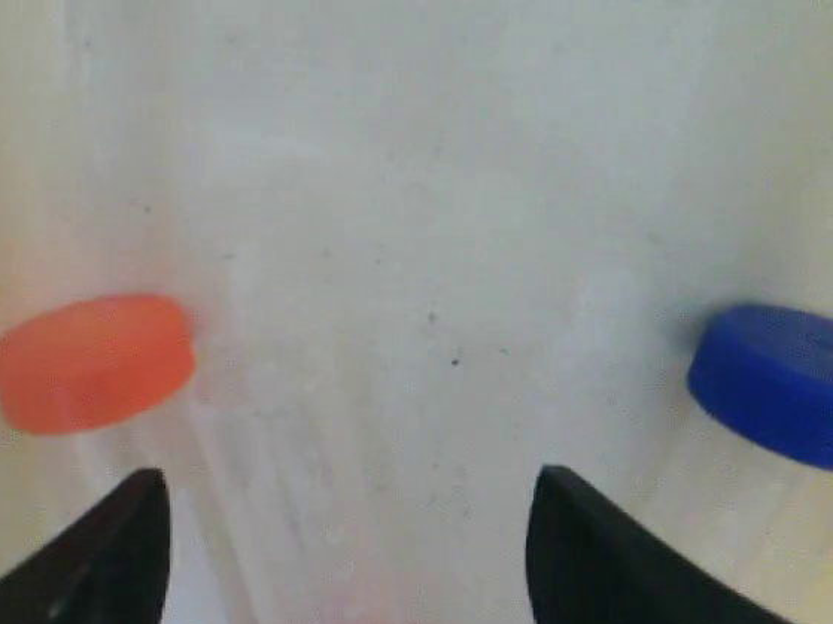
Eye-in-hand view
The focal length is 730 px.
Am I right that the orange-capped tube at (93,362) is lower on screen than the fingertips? No
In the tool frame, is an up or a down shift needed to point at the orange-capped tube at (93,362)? Up
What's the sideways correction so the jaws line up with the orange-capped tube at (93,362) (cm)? Left 4.4 centimetres
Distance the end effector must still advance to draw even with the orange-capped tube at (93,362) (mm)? 16 millimetres
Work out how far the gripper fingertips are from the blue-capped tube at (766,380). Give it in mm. 68 millimetres
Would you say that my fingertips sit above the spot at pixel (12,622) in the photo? Yes
